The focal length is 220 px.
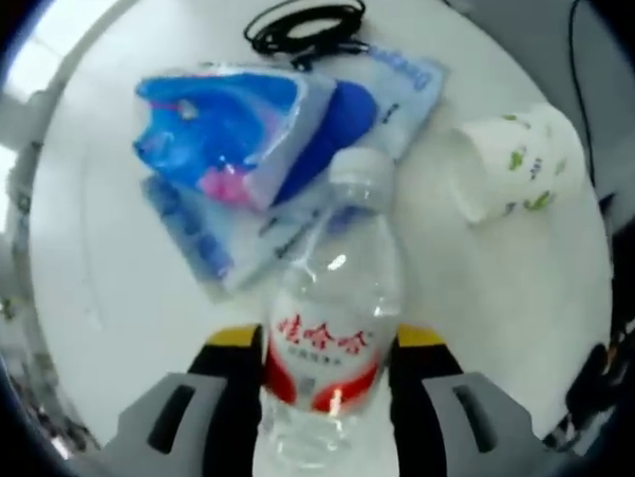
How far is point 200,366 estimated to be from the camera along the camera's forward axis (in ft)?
0.224

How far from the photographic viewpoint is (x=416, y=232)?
0.416 feet

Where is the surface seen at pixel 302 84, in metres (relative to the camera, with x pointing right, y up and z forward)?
(-0.007, 0.069, 0.083)

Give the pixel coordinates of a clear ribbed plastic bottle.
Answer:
(334, 301)

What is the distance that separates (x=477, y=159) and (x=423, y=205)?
0.168 feet

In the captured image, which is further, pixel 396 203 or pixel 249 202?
pixel 396 203

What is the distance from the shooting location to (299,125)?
0.098m

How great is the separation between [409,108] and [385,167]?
0.222 ft

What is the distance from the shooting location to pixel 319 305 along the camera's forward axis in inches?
2.90

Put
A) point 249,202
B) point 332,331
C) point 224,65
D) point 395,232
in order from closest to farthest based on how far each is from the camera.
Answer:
1. point 332,331
2. point 249,202
3. point 395,232
4. point 224,65

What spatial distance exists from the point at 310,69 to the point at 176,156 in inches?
4.50

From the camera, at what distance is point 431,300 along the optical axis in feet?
0.401

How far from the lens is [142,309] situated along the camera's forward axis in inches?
5.69

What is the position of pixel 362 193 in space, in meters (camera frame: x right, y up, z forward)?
(0.019, 0.019, 0.091)

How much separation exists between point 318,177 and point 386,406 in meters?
0.160

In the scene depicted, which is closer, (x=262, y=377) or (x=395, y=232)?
(x=262, y=377)

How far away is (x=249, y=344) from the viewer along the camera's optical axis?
0.285 feet

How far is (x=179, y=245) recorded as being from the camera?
11.5cm
